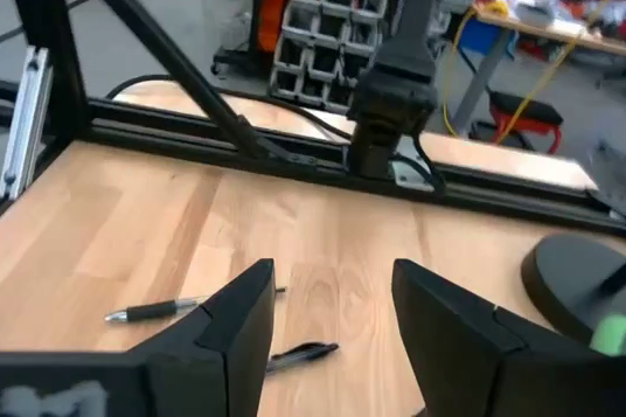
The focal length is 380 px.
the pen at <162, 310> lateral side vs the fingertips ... left
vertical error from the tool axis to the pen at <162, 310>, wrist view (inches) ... down 5.0
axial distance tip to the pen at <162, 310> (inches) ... 6.2
